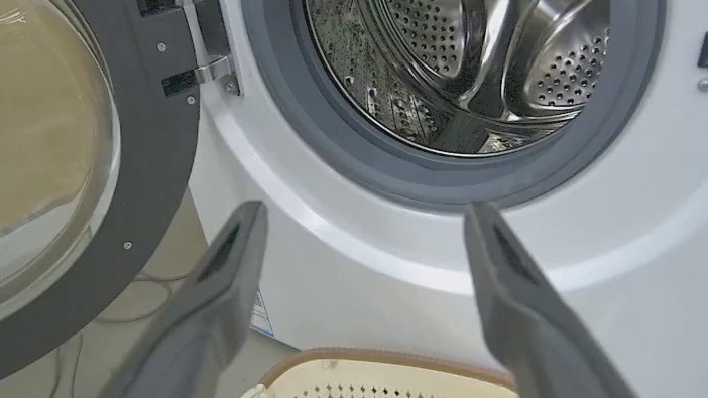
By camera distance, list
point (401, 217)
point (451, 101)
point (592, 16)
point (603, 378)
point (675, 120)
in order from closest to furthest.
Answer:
point (603, 378) → point (675, 120) → point (401, 217) → point (592, 16) → point (451, 101)

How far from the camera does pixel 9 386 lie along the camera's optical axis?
0.737 meters

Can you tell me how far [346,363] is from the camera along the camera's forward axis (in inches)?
21.13

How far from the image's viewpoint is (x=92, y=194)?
0.430 meters

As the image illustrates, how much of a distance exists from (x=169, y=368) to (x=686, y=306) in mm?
399

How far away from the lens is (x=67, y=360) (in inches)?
30.46

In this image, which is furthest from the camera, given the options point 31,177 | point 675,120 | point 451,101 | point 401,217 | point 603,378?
point 451,101

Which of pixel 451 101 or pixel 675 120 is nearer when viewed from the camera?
pixel 675 120

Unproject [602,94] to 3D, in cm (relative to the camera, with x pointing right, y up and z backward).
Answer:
(16.6, 7.0, -32.8)

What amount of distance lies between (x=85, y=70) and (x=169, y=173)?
121 millimetres

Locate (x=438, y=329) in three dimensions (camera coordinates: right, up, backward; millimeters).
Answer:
(87, -136, -515)

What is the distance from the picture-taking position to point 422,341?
53.9 cm

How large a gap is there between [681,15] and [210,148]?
0.455 meters

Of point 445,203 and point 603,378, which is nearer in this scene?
point 603,378

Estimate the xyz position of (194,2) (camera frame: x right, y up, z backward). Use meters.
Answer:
(-0.148, 0.181, -0.449)

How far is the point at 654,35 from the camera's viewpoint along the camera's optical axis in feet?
0.972

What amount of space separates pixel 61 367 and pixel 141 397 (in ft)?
2.785

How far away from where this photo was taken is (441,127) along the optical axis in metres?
0.766

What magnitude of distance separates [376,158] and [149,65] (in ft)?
0.734

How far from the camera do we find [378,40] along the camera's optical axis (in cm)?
81.7

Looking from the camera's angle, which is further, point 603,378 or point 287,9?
point 287,9

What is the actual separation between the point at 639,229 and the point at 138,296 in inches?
31.74

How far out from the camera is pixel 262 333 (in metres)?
0.720
